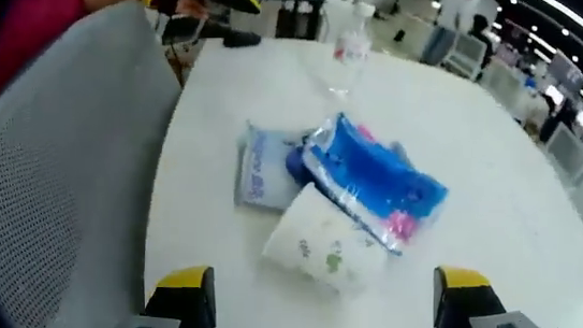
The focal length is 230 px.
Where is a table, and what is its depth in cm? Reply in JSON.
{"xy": [489, 229], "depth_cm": 26.8}
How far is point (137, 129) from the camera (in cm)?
21.2
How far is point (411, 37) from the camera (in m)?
3.753
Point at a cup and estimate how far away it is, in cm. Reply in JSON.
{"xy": [319, 240], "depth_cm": 14.7}
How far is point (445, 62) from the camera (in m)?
2.398
